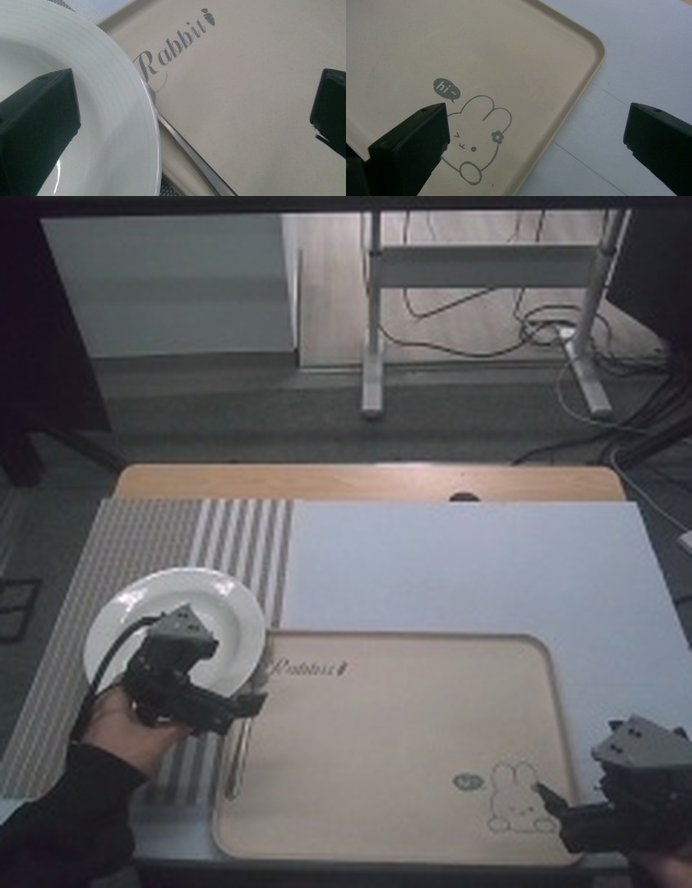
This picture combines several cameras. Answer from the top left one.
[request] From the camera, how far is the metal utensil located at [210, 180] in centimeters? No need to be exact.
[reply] 16 cm.
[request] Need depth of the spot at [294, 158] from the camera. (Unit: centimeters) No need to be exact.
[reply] 17 cm.
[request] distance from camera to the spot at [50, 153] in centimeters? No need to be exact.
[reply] 7 cm.
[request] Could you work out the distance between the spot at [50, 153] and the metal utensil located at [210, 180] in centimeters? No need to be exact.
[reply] 11 cm.
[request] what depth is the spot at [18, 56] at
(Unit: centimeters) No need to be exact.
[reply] 15 cm.
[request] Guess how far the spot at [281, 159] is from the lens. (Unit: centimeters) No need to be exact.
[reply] 17 cm.
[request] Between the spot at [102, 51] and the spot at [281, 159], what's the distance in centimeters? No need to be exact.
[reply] 14 cm.
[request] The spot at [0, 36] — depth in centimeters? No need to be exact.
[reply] 15 cm.
